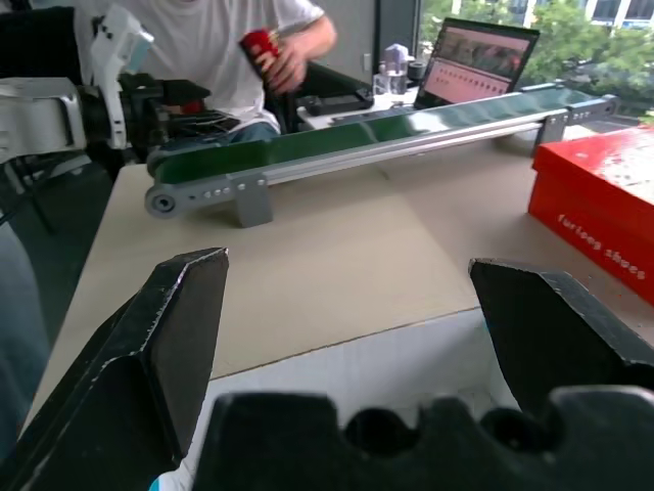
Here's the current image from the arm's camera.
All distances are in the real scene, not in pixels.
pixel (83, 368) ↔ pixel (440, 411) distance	4.9 cm
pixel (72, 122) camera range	36.5 cm
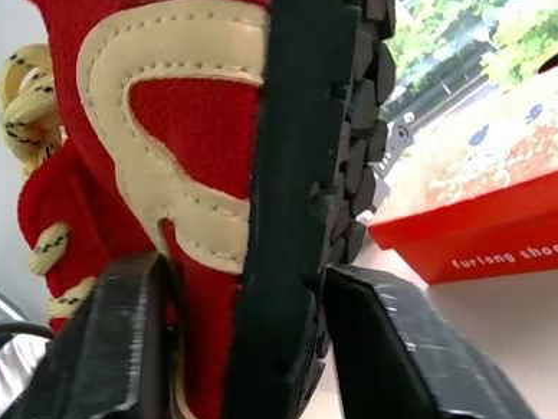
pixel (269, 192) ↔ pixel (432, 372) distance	3.3 cm
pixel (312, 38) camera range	8.3 cm
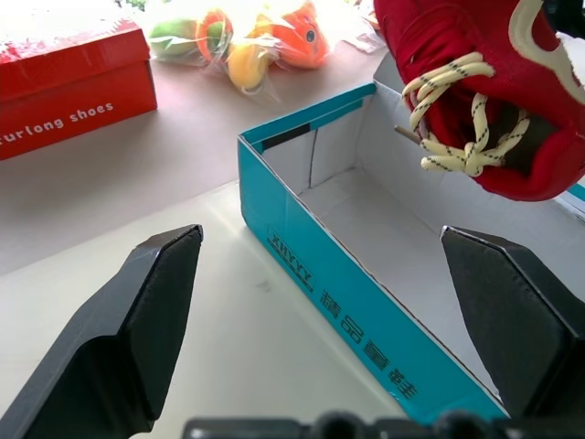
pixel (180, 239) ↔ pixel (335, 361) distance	17.0 cm
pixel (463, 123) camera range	16.1 cm
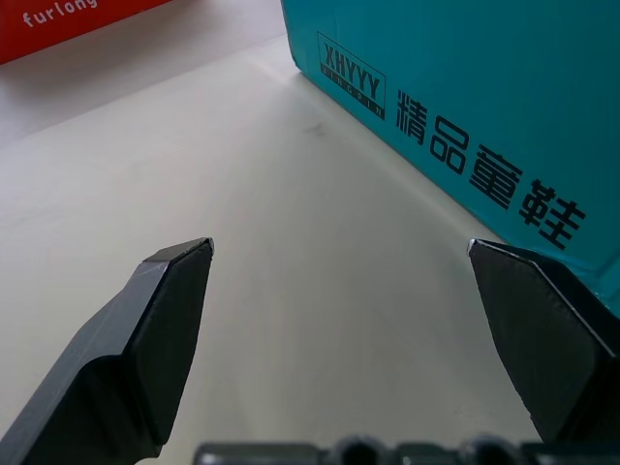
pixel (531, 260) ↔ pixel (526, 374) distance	2.3 cm
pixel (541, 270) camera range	7.3 cm
